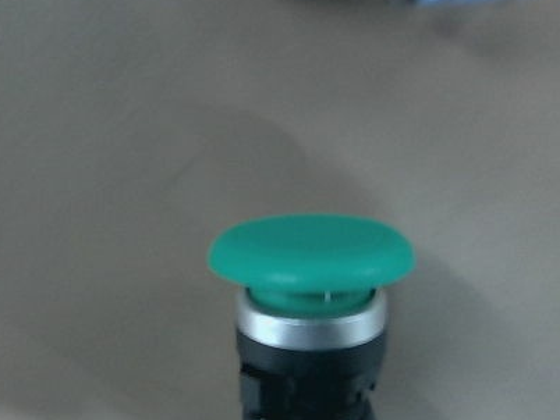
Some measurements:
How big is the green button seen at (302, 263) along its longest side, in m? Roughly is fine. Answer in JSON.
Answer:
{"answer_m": 0.04}
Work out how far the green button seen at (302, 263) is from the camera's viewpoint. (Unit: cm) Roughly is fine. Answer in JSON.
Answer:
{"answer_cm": 13}
